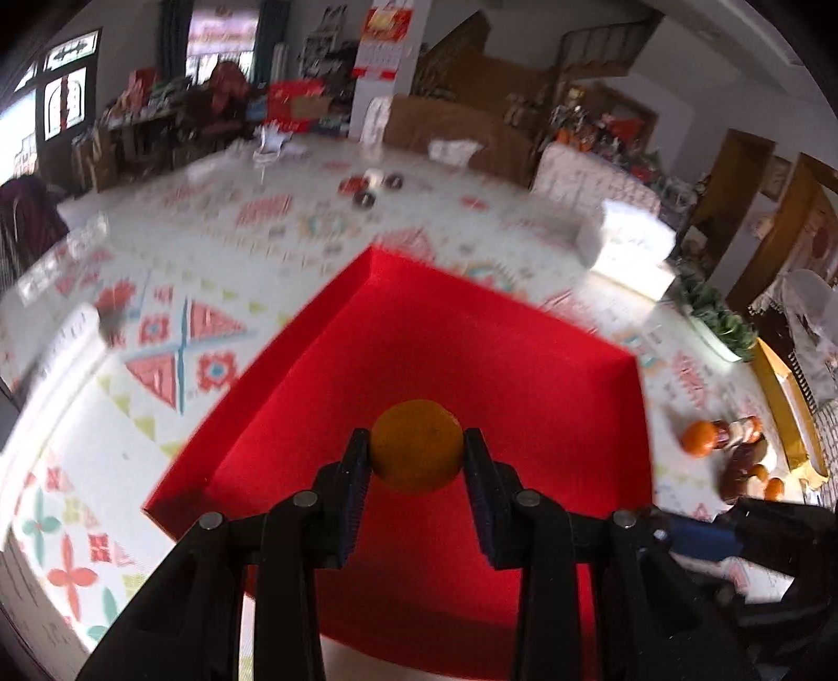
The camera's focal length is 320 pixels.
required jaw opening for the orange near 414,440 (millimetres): 32
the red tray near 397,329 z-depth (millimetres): 227
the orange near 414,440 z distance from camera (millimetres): 102
